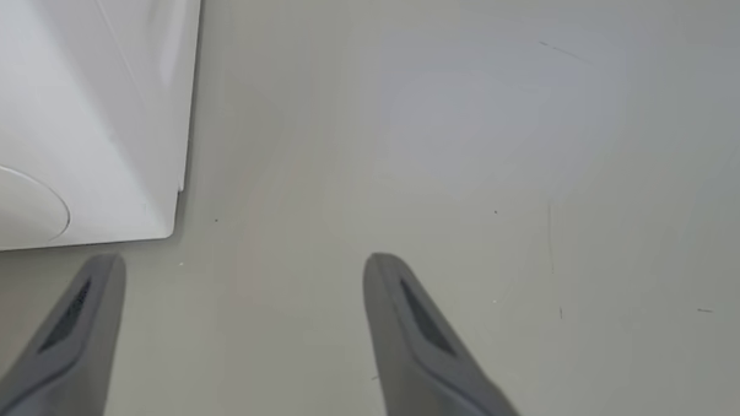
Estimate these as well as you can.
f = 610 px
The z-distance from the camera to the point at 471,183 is 0.419 metres.
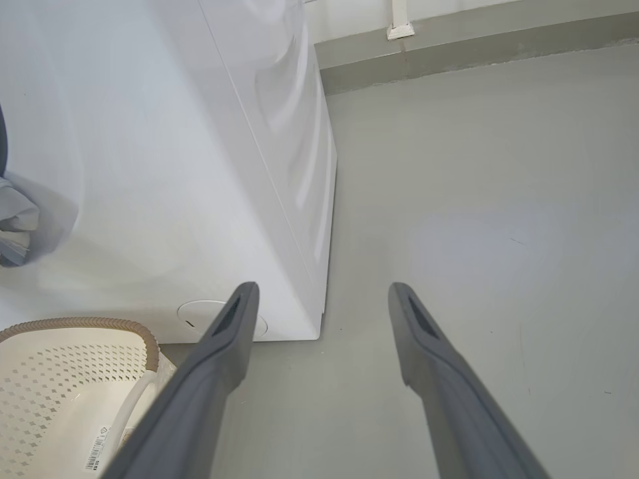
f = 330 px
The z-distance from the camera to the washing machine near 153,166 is 0.225 metres.
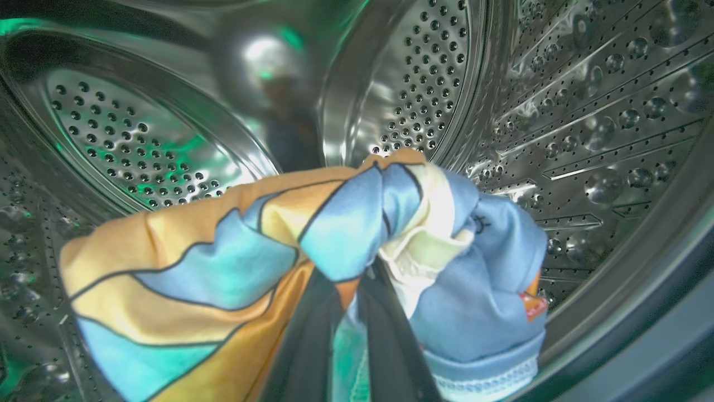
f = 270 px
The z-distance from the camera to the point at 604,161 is 0.205 metres.
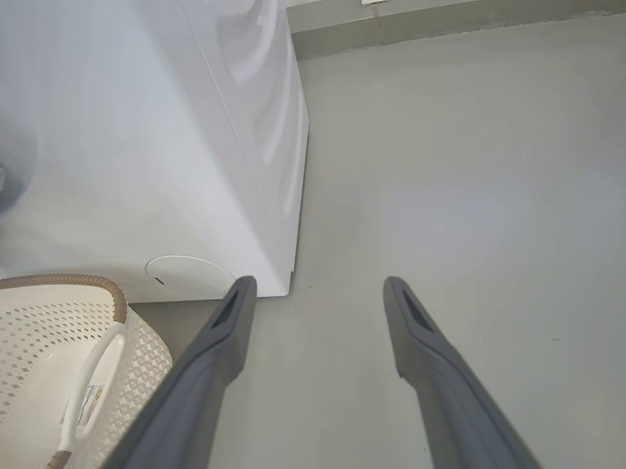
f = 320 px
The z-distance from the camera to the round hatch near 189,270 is 0.377 metres.
